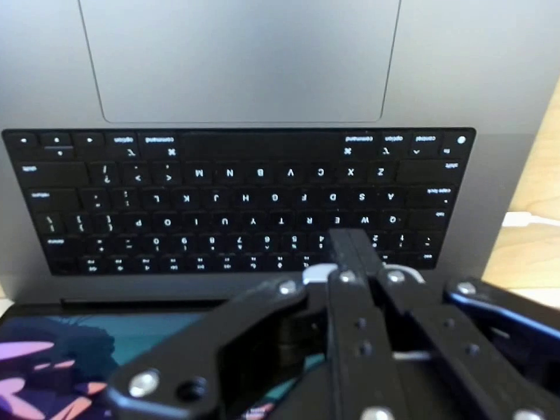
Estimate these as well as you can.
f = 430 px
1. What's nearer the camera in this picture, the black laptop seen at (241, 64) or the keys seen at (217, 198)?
the black laptop
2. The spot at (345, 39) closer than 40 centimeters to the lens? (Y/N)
Y
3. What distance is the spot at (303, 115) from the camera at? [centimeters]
25 centimeters
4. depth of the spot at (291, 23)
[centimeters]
22 centimeters
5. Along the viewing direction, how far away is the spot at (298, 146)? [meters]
0.26 meters
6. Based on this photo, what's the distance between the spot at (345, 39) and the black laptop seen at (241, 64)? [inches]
2 inches
